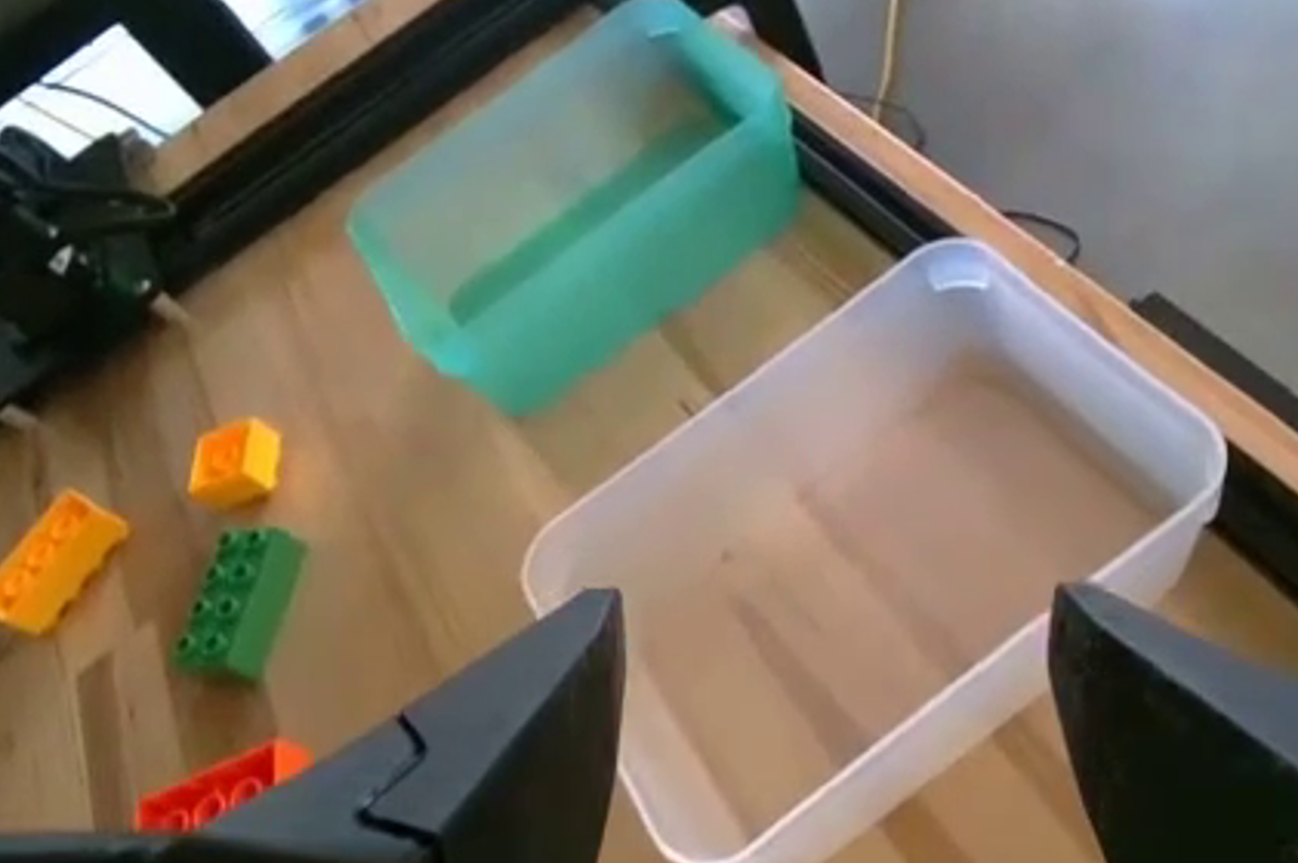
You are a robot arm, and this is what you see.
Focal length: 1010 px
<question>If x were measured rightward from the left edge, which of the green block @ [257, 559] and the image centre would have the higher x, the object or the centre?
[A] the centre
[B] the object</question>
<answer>[A]</answer>
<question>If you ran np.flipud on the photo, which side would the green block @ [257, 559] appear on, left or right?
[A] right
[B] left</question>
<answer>[B]</answer>
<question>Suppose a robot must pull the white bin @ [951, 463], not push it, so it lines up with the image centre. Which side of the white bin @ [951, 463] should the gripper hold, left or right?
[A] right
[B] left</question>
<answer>[B]</answer>
